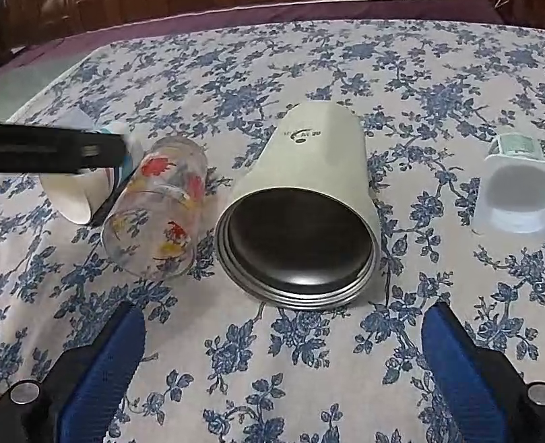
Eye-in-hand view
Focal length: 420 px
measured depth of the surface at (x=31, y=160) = 152 millimeters
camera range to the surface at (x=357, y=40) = 561 millimeters
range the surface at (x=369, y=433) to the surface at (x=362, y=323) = 69 millimeters
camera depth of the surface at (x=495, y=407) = 72 millimeters
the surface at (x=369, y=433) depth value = 188 millimeters
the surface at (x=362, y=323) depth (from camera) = 238 millimeters
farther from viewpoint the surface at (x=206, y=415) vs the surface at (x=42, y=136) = the surface at (x=206, y=415)
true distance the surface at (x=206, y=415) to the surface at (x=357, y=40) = 535 millimeters
